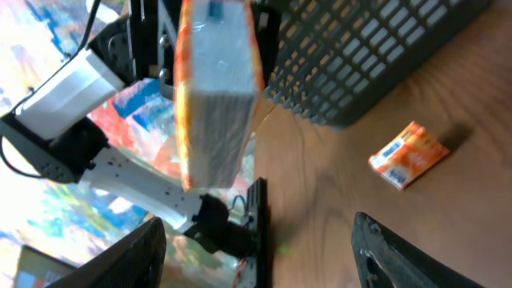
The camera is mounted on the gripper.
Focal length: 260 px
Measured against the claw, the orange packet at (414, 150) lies right.
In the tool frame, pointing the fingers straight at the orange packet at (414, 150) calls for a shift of 19.2 cm to the right and 6.6 cm down.
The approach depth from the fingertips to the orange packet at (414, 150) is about 20.7 cm.
